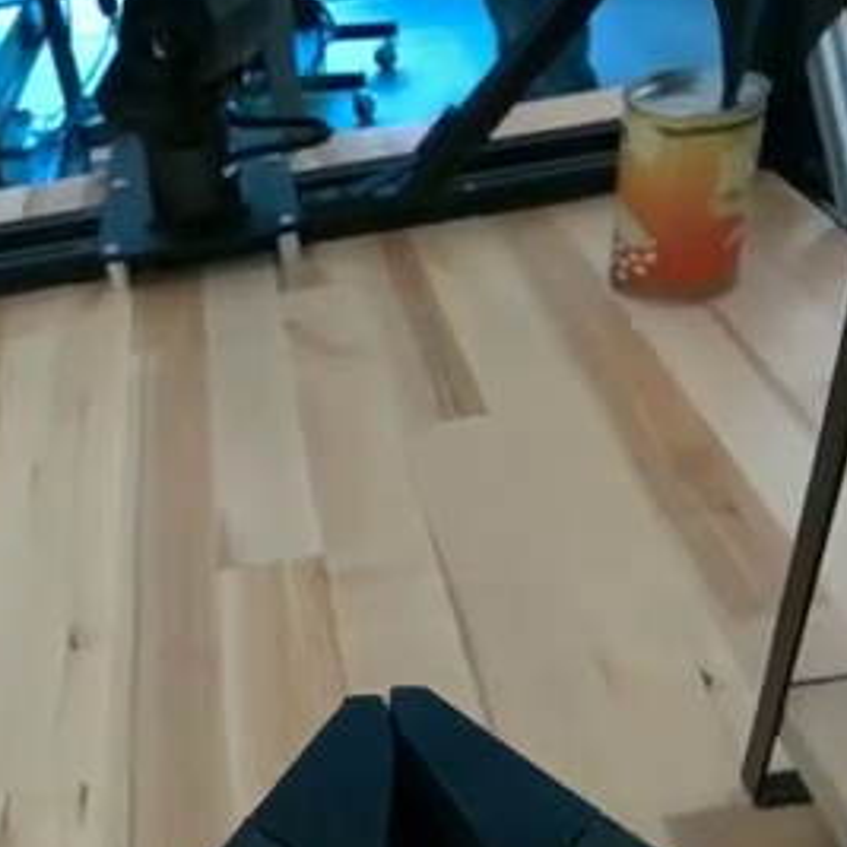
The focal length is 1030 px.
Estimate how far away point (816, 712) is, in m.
0.278
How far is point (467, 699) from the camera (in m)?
0.354
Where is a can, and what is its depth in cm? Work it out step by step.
Position in the image: (689, 137)
Endpoints: (675, 295), (700, 71)
Span in the image = √((700 − 675)² + (295 − 71)²) = 225 px
Physical span ≈ 10.6 cm
Distance from the camera = focal length × physical span ÷ span in the image = 1030 × 10.6 ÷ 225 = 48.5 cm
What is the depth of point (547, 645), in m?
0.368
